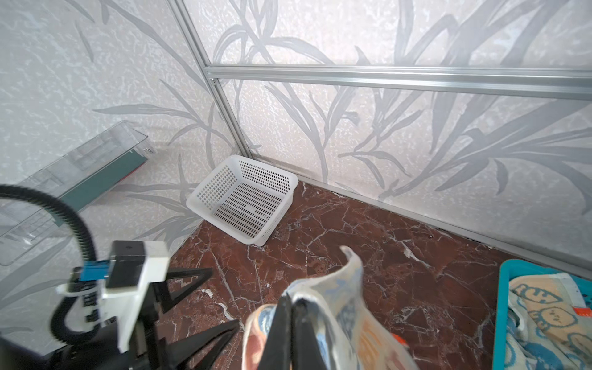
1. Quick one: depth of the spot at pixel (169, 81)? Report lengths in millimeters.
651 millimeters
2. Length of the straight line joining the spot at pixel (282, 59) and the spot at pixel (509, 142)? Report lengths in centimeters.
51.7 centimeters
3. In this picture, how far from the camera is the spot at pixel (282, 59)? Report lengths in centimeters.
54.7 centimeters
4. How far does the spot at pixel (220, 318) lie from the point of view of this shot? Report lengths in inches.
22.5 inches
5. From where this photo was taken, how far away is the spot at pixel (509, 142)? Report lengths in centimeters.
39.7 centimeters
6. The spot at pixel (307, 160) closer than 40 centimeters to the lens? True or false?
false
